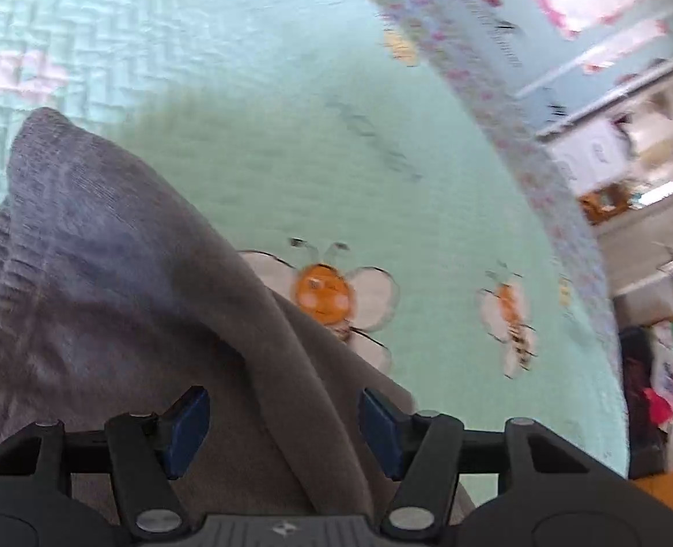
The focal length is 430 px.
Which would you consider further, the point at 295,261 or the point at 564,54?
the point at 564,54

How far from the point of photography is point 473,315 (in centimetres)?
42.9

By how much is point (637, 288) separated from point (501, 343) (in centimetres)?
248.3

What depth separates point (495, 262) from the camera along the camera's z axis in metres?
0.529

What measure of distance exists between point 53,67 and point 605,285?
5.274 ft

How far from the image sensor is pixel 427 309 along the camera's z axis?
0.365 metres

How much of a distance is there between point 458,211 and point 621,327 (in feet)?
7.636

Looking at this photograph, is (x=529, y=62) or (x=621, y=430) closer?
(x=621, y=430)

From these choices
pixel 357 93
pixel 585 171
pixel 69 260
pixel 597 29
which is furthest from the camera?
pixel 585 171

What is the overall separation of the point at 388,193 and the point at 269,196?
0.145 meters

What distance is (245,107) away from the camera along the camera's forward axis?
295 mm

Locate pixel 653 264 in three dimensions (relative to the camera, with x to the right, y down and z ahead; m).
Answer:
(2.064, -0.081, 2.229)

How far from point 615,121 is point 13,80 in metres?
2.570

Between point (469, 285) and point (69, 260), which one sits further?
point (469, 285)

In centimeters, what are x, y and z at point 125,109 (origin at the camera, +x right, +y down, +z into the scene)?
(-12.1, -9.9, 21.9)

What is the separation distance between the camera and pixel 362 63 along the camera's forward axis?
474mm

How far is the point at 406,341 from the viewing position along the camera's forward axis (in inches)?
12.93

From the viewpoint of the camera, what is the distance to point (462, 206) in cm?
51.3

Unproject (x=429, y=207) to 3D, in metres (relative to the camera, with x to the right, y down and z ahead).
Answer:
(0.098, -0.069, 0.443)

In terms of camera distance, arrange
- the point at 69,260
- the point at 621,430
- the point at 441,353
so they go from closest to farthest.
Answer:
the point at 69,260
the point at 441,353
the point at 621,430

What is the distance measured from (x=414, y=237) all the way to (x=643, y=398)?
1843mm

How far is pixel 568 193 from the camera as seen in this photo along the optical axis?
1.329m

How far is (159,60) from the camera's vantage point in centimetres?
25.1
